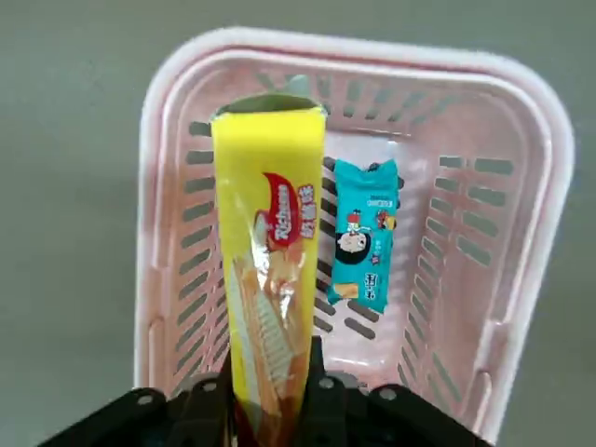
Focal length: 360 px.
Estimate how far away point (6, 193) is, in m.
0.35
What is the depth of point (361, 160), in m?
0.31
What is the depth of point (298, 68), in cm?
16.6
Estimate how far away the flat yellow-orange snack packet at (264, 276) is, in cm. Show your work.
Physical size ≈ 2.5 cm
Opposite edges: (224, 279), (315, 274)
Apparent size = √((315 - 224)² + (279 - 274)²) = 91 px
Distance = focal length · physical size / apparent size = 360 · 2.5 / 91 = 9.9 cm
